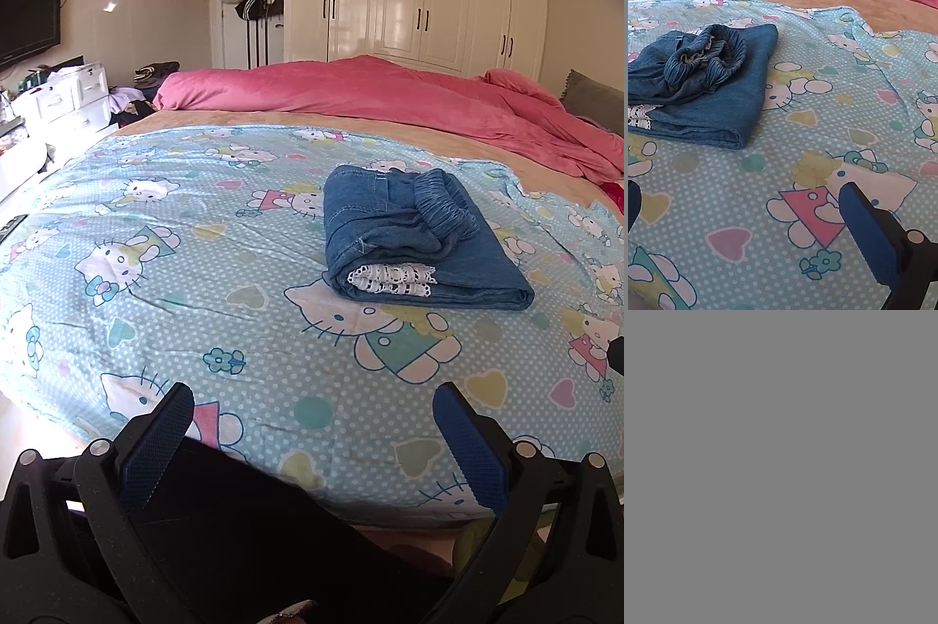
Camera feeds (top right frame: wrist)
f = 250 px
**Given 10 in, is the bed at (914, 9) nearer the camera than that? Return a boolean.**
false

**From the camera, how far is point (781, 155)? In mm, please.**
220 mm

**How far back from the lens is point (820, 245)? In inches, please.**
7 in

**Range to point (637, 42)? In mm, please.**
374 mm

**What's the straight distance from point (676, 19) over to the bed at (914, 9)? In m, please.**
0.65 m

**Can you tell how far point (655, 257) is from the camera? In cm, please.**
16 cm

